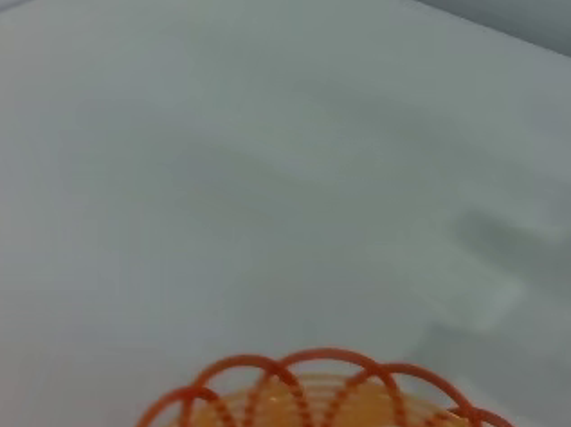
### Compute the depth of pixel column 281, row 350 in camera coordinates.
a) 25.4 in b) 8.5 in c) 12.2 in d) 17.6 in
d

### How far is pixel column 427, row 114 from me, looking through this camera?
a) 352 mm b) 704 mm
b

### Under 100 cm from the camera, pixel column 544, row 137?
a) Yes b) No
a

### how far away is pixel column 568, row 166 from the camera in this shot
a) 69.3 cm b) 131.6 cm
a

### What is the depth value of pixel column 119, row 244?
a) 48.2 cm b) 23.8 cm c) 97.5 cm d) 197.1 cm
a

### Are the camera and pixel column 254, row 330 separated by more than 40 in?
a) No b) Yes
a

